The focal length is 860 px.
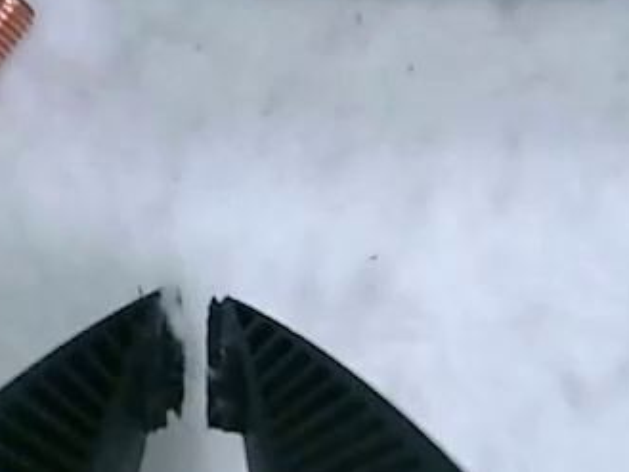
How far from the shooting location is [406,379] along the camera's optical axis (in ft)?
0.57

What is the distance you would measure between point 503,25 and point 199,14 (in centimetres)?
6.1

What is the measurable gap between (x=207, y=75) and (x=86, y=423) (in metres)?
0.09

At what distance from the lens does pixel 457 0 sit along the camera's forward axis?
0.567ft

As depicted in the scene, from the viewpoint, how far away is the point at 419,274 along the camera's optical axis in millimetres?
174

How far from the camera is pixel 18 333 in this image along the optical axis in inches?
6.57

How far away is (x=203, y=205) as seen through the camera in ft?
0.56

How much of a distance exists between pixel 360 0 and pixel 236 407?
3.61 inches

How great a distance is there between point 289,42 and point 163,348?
7.5cm

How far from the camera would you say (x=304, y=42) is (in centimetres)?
17.5

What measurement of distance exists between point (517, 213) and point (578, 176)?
1.4cm

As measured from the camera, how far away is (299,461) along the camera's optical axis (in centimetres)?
10.0

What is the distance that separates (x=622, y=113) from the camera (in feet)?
0.59

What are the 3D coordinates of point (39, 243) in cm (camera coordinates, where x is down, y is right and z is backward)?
(0.2, -5.5, -16.8)

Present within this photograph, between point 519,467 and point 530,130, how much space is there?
0.216ft

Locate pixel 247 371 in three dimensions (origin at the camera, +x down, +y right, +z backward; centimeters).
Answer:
(1.9, -0.9, -11.9)

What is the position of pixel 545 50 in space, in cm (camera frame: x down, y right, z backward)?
(-3.7, 4.6, -17.8)

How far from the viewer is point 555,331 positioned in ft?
0.58
